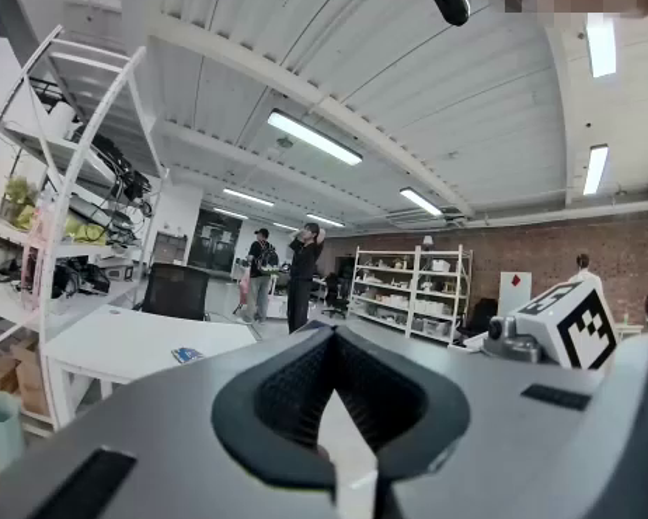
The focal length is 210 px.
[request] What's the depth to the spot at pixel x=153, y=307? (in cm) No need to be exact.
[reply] 140 cm.
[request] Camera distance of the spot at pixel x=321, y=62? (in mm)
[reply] 1380 mm.
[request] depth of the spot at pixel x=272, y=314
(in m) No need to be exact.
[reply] 4.28 m.
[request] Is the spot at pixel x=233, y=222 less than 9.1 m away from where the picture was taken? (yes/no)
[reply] Yes.
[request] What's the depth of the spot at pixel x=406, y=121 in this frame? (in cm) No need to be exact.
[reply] 196 cm.
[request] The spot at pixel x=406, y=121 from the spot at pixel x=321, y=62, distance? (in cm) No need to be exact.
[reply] 114 cm.
